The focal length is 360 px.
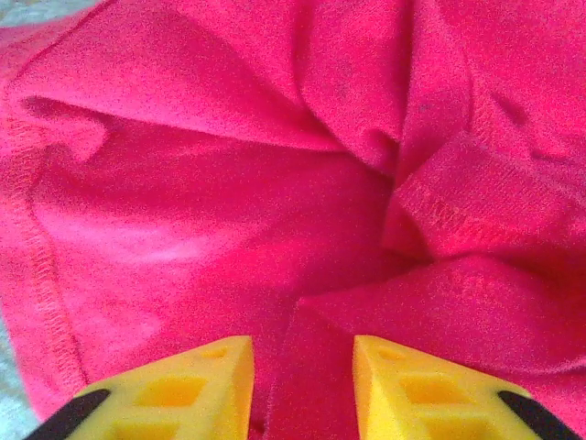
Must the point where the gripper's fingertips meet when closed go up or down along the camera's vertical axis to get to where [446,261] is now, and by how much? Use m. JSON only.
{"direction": "up", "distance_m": 0.022}

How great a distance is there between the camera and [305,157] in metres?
0.12

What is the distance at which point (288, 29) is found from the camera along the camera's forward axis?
0.10 meters

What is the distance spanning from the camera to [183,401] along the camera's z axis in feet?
0.24

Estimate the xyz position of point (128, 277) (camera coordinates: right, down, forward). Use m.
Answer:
(-0.059, 0.020, 0.125)

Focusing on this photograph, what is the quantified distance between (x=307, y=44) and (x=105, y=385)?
3.90 inches

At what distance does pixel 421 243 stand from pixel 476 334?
0.03m

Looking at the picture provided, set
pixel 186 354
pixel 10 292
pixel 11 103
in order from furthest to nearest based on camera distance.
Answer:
pixel 10 292, pixel 11 103, pixel 186 354

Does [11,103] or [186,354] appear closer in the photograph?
[186,354]

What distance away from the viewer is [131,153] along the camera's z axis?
0.12 meters

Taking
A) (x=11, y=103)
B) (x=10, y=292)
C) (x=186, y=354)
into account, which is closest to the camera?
(x=186, y=354)

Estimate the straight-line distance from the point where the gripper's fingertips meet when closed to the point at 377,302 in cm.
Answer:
3.1

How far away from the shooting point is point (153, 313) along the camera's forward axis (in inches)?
5.06

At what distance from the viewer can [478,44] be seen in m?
0.11

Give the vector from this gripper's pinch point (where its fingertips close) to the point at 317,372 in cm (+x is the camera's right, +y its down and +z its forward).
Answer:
(0.5, 1.2, 1.7)

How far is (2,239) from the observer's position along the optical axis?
0.12 meters

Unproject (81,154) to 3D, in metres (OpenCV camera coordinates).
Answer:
(-0.070, -0.021, 0.115)

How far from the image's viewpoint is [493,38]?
108 mm

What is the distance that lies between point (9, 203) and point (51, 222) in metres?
0.01

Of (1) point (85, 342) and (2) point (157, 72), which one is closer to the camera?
(2) point (157, 72)

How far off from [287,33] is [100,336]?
12.2 cm

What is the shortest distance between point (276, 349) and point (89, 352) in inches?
2.75

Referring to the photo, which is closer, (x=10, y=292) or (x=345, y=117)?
(x=345, y=117)

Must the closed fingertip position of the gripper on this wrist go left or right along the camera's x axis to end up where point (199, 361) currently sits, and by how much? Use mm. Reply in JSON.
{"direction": "left", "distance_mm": 22}

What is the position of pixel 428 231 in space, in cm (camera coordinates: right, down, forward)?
(4.0, 0.3, 10.9)

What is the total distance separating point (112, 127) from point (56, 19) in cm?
3.3

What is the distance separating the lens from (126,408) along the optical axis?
58 mm
